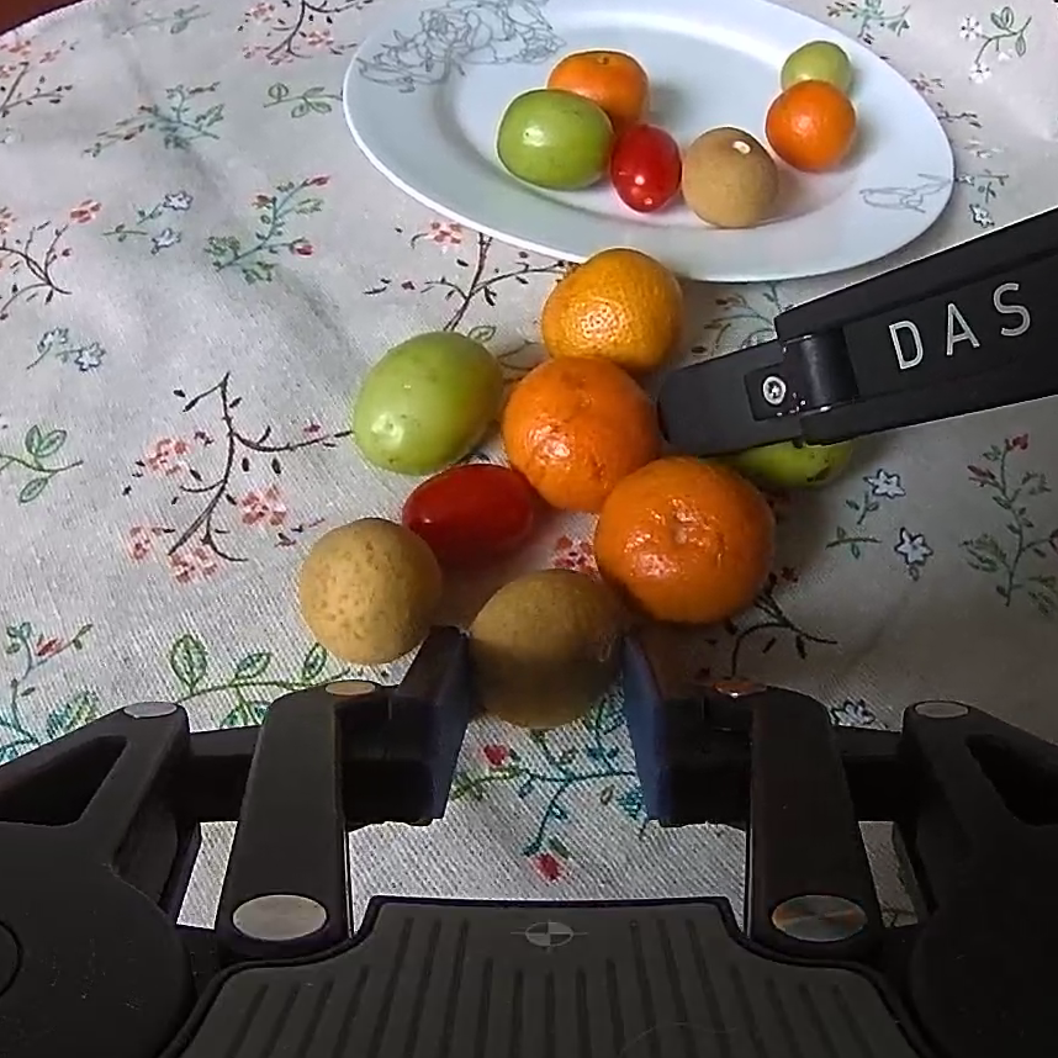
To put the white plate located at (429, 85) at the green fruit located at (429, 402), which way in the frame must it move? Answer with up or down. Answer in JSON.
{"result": "down"}
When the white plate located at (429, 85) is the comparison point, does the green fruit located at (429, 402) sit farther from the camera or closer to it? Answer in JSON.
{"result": "closer"}
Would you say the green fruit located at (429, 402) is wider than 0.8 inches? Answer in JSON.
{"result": true}
